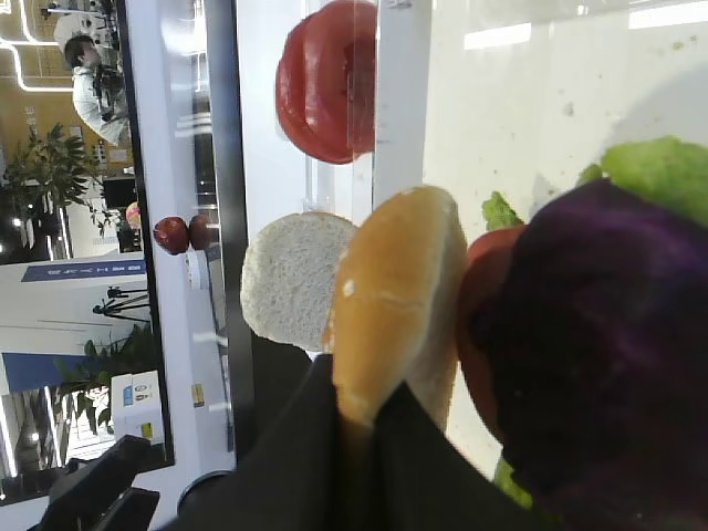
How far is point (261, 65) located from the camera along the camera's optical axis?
575 mm

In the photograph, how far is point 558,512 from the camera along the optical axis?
0.312ft

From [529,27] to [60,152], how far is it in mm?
5451

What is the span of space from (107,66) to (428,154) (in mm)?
3952

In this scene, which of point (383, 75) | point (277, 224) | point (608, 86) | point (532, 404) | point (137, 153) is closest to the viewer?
point (532, 404)

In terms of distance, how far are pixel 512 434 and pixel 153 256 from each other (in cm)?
152.4

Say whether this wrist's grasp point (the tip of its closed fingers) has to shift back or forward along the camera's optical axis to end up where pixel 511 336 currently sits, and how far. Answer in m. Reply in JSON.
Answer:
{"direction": "forward", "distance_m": 0.024}

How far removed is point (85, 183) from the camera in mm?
4927

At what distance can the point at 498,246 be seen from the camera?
160 mm

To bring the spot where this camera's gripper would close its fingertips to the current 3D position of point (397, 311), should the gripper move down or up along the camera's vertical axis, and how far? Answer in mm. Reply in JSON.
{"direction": "up", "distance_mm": 22}

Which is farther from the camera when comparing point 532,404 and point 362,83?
point 362,83

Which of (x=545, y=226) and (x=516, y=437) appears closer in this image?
(x=516, y=437)

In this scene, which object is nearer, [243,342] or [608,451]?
[608,451]

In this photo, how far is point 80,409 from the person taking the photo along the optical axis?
181.68 inches

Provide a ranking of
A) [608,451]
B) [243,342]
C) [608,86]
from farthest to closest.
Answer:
[243,342], [608,86], [608,451]

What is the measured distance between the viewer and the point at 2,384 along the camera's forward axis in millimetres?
4553

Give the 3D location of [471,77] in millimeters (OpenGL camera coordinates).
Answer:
(49, 73, -231)

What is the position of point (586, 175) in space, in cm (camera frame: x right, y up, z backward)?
(6.4, 2.0, -15.1)

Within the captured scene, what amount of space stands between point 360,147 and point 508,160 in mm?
99

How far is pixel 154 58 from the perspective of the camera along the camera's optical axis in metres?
1.346

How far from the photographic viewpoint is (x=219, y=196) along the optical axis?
772mm

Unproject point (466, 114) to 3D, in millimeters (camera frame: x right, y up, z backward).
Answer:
(48, 59, -237)

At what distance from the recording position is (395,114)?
0.267 m

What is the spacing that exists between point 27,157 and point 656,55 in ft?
18.407

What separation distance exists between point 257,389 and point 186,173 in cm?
75.3

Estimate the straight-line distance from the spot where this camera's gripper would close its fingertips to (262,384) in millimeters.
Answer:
804

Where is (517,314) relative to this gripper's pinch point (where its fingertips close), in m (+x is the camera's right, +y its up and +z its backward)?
(0.042, 0.016, -0.023)
